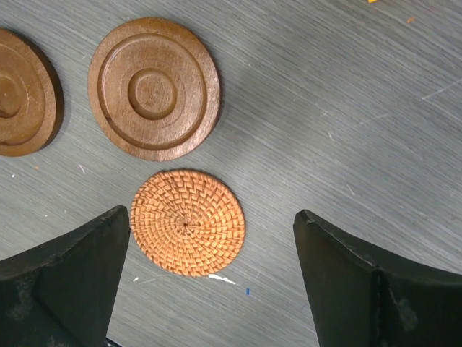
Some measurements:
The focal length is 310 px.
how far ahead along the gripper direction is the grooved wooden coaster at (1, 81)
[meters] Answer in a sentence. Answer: Measured along the approach axis, the fingertips are short of the grooved wooden coaster at (1, 81) by 0.154 m.
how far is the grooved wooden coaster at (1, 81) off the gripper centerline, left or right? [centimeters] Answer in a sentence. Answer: With respect to the gripper tips, the lateral displacement of the grooved wooden coaster at (1, 81) is 18.3 cm to the left.
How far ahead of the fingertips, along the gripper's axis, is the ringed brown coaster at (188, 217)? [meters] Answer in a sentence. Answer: To be level with the ringed brown coaster at (188, 217), the gripper must still advance 0.072 m.
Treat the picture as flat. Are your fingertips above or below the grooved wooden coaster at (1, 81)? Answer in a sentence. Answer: In the picture, the fingertips are below the grooved wooden coaster at (1, 81).
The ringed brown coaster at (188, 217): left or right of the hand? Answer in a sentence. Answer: The ringed brown coaster at (188, 217) is positioned to the gripper's left.
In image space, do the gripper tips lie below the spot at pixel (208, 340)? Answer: No.
